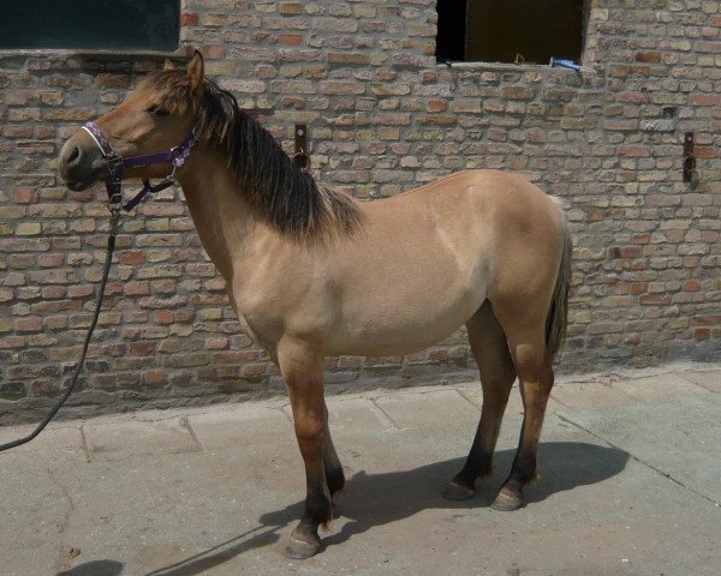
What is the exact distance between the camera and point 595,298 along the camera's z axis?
622 centimetres

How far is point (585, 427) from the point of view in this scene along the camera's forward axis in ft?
17.4

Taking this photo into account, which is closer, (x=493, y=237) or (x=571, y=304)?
(x=493, y=237)

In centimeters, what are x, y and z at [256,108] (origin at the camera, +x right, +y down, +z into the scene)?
(-63, -108, 537)

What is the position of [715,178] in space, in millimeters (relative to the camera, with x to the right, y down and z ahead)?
(2532, -784, 6359)

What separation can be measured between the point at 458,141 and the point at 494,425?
7.02 ft

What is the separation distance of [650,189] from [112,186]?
4.09m

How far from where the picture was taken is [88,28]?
5.19m

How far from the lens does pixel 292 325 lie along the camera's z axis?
12.0 ft

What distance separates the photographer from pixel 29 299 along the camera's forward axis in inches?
203

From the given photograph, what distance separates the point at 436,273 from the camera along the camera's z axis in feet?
12.9

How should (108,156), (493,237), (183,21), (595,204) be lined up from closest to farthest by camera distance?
(108,156) < (493,237) < (183,21) < (595,204)

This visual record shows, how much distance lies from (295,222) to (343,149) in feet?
6.42

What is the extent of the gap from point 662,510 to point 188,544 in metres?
2.18

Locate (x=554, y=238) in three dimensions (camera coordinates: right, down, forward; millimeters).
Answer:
(914, -235, 4199)

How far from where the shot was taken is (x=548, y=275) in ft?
13.7

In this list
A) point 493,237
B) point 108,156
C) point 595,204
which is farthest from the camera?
point 595,204

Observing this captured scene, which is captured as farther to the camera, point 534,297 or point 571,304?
point 571,304

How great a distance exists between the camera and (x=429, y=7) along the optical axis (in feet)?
18.3

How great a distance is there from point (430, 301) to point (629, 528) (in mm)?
1355

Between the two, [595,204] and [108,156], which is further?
[595,204]

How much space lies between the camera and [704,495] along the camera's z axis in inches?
171

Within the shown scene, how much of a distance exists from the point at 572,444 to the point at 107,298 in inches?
112
